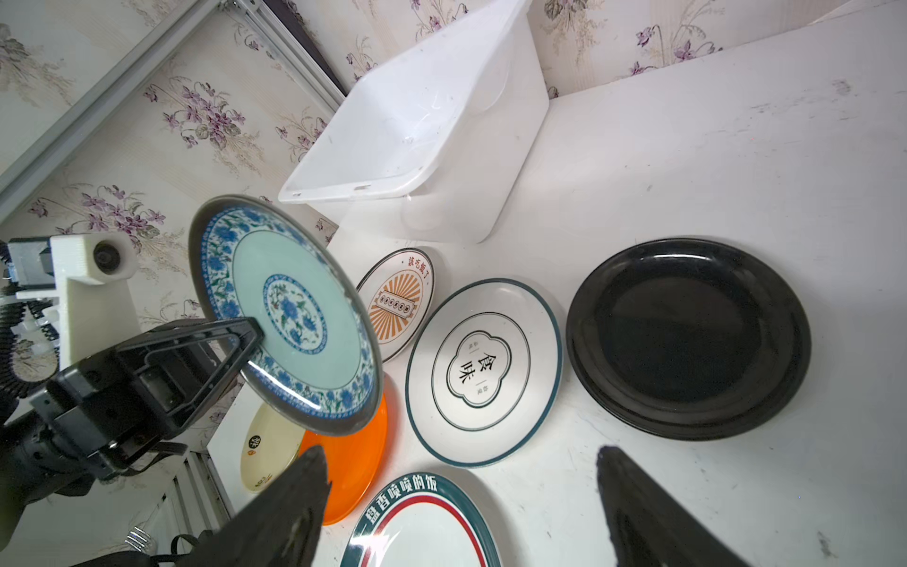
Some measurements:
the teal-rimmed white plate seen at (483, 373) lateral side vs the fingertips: Right
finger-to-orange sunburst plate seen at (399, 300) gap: 373 millimetres
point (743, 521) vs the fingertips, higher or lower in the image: Lower
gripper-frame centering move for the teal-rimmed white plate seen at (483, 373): Right by 27 millimetres, down by 136 millimetres
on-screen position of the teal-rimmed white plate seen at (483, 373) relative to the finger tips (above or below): Above
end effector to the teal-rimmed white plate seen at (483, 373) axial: 188 millimetres
